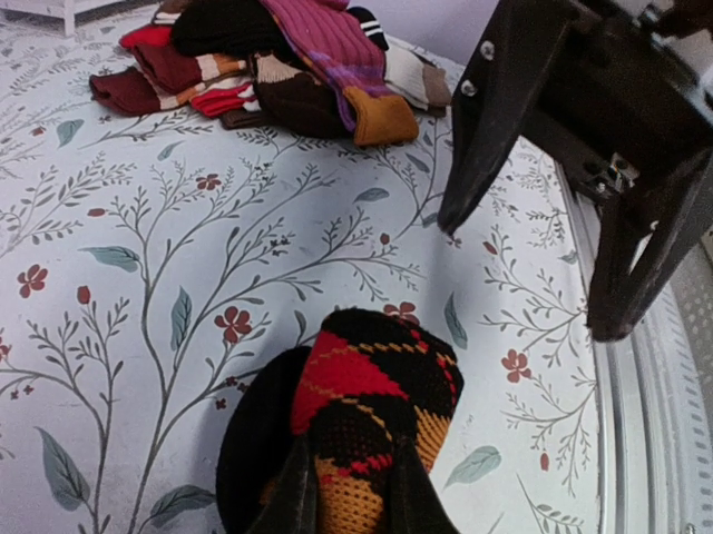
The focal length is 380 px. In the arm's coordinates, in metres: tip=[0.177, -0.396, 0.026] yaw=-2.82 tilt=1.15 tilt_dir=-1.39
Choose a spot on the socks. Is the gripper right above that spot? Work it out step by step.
Socks: pixel (379, 385)
Going straight down, the gripper lands at: (354, 453)
Error right in the picture ≈ 0.003 m
Error up in the picture ≈ 0.016 m
Picture right, in the arm's axes = (cos(yaw), sin(yaw)) = (cos(-2.82), sin(-2.82)) = (-0.949, -0.316)
Picture up, in the arm's axes = (-sin(yaw), cos(yaw)) = (0.316, -0.949)
Move = error right × picture right + error up × picture up = 0.003 × (-0.949, -0.316) + 0.016 × (0.316, -0.949) = (0.002, -0.016) m
New position = tip + move = (0.177, -0.396) + (0.002, -0.016) = (0.179, -0.412) m
Distance to move = √(0.002² + (-0.016)²) = 0.016 m
Lined up (within 0.02 m)? 0.016 < 0.02, so yes
